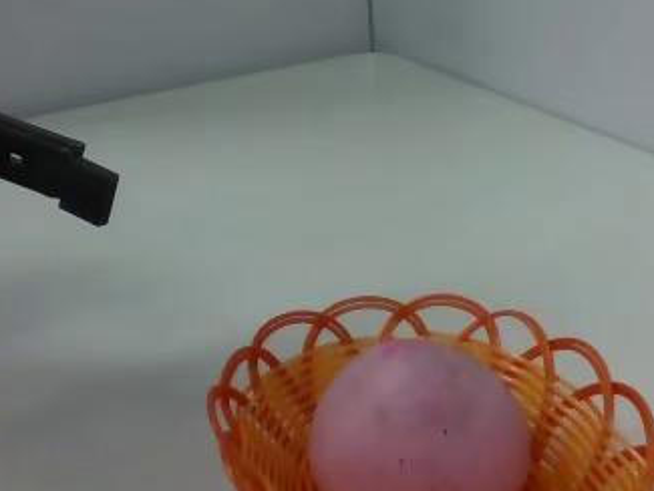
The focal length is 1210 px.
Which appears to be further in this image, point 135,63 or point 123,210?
point 135,63

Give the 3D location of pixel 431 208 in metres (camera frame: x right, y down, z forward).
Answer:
(0.054, -0.019, 0.636)

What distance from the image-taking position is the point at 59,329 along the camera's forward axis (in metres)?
0.54

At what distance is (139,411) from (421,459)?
0.502 feet

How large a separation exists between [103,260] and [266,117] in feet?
0.76

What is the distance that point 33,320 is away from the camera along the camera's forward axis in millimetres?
549

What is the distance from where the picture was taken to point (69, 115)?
845 millimetres

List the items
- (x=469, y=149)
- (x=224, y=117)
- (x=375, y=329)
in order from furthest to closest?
(x=224, y=117) → (x=469, y=149) → (x=375, y=329)

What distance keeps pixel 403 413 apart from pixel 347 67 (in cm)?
58.0

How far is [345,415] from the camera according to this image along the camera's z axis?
0.36 m

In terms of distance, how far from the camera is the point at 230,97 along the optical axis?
0.86 meters

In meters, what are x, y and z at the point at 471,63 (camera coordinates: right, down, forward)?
(0.100, -0.125, 0.835)

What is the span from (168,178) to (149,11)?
0.690 ft

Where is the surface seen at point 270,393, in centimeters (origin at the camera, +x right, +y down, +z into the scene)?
(-1.9, 5.0, 42.0)

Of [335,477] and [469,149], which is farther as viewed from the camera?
[469,149]

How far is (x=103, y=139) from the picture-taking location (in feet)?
2.59

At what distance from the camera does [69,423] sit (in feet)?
1.53

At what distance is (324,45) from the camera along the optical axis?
37.03 inches

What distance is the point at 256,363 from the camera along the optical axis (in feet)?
1.38

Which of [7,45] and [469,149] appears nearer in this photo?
[469,149]

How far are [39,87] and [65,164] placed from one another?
0.48 meters

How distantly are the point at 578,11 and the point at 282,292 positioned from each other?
0.28 meters

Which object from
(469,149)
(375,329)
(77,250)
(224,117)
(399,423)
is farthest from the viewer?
(224,117)
